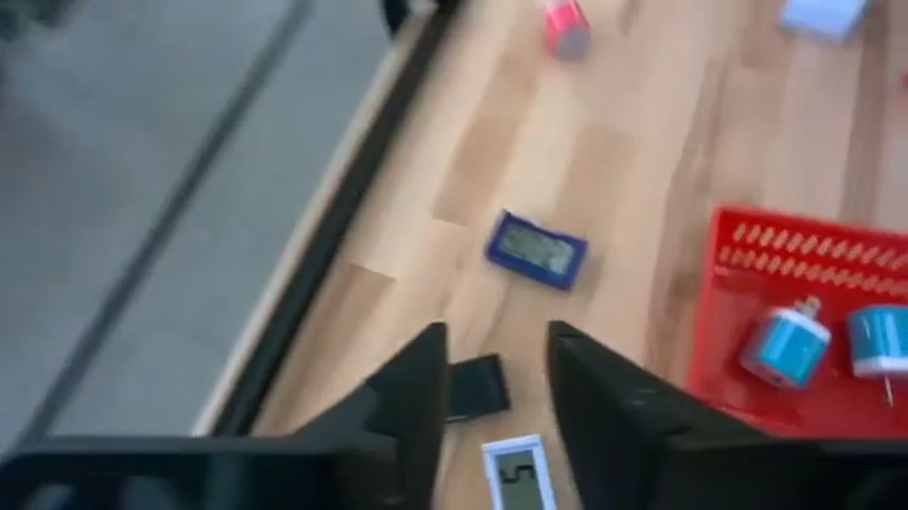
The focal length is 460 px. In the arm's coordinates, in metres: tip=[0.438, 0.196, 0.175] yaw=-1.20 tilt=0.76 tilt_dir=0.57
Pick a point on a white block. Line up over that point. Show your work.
White block: at (820, 23)
Going straight down, the gripper lands at: (532, 405)
Gap right in the picture ~ 0.231 m
Gap up in the picture ~ 0.269 m
Picture right, in the arm's axes = (cos(yaw), sin(yaw)) = (cos(-1.20), sin(-1.20)) = (0.362, -0.932)
Picture up, in the arm's axes = (-sin(yaw), cos(yaw)) = (0.932, 0.362)
Move = gap right * picture right + gap up * picture up = 0.231 * (0.362, -0.932) + 0.269 * (0.932, 0.362) = (0.334, -0.118) m
Target = tip + move = (0.438, 0.196) + (0.334, -0.118) = (0.772, 0.078) m
Distance to move = sqrt(0.334**2 + (-0.118)**2) = 0.354 m
Lined up before the move (within 0.02 m)? 0.354 >= 0.02, so no
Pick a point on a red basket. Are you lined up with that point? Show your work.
Red basket: at (783, 257)
Going straight down, the gripper lands at: (532, 405)
Gap right in the picture ~ 0.150 m
Gap up in the picture ~ 0.077 m
Picture right, in the arm's axes = (cos(yaw), sin(yaw)) = (cos(-1.20), sin(-1.20)) = (0.362, -0.932)
Picture up, in the arm's axes = (-sin(yaw), cos(yaw)) = (0.932, 0.362)
Move = gap right * picture right + gap up * picture up = 0.150 * (0.362, -0.932) + 0.077 * (0.932, 0.362) = (0.126, -0.112) m
Target = tip + move = (0.438, 0.196) + (0.126, -0.112) = (0.564, 0.084) m
Distance to move = sqrt(0.126**2 + (-0.112)**2) = 0.169 m
Lined up (within 0.02 m)? 0.169 >= 0.02, so no
